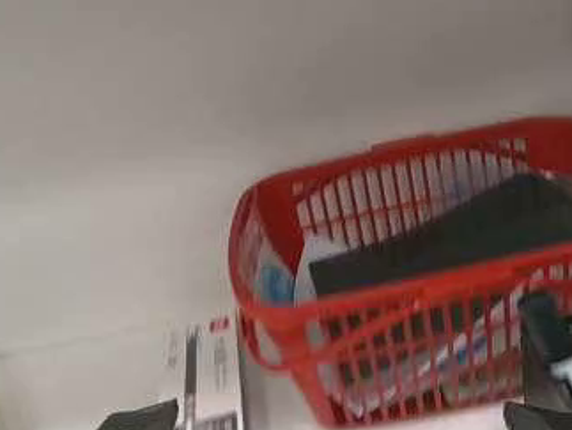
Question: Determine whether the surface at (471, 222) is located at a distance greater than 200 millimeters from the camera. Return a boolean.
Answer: True

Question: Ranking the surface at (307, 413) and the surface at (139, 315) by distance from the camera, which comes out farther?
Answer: The surface at (139, 315), I'd say.

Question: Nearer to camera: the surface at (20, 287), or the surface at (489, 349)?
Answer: The surface at (489, 349), I think.

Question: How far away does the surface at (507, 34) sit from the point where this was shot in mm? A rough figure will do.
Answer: I'd estimate 483 millimeters.

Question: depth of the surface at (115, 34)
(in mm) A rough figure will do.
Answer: 475 millimeters.

